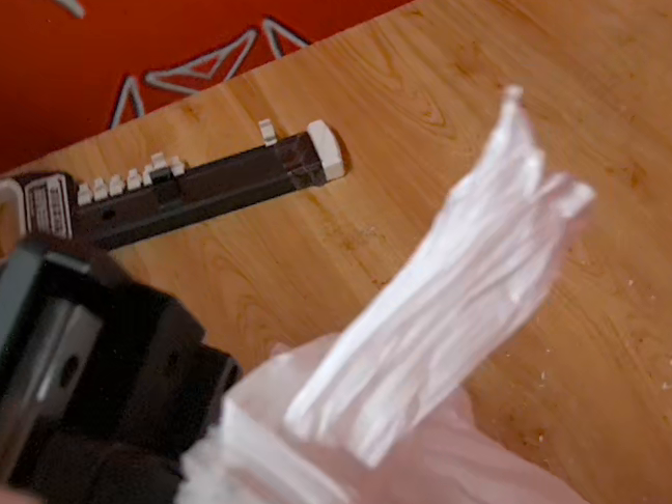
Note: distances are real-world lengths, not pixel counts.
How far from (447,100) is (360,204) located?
130 mm

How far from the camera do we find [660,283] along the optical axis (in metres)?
0.449

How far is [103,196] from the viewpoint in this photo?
1.855 ft

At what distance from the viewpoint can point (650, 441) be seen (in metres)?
0.376

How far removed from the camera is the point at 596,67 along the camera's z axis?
23.89 inches

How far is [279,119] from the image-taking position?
2.030 feet

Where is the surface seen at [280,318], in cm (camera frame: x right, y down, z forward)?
(-3.5, 4.5, 48.2)

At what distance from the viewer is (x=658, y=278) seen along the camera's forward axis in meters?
0.453

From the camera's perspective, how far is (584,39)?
632 mm

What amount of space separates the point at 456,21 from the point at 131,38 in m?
0.287

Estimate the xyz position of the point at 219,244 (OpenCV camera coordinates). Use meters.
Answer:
(-0.082, -0.001, 0.535)

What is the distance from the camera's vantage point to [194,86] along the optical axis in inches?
28.09

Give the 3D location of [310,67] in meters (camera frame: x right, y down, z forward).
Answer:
(-0.017, -0.146, 0.662)

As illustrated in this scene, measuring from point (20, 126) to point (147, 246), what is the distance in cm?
19.6

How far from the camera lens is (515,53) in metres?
0.634
